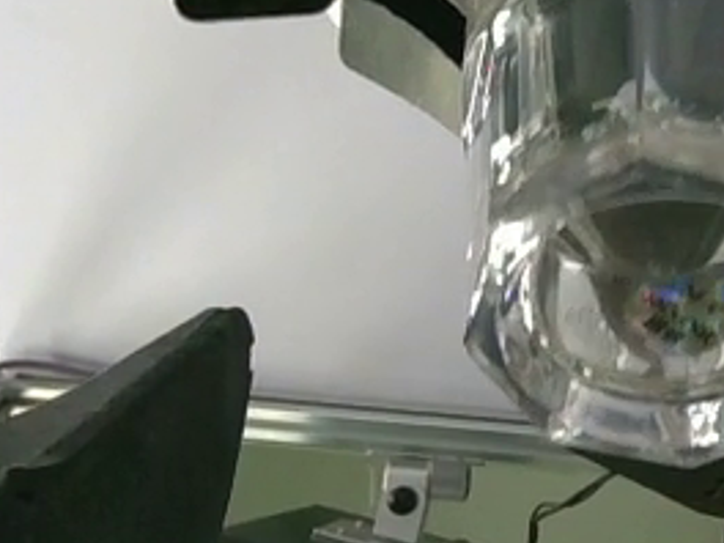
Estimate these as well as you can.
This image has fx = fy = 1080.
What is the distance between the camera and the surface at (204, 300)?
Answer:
Roughly 889 mm.
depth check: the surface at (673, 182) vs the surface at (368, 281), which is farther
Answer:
The surface at (368, 281).
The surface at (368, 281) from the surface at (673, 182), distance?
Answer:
Roughly 743 mm.
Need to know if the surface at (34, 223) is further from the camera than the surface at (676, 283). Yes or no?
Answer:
Yes.
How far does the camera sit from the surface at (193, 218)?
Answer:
Roughly 861 mm.
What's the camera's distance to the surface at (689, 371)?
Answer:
Roughly 120 mm.
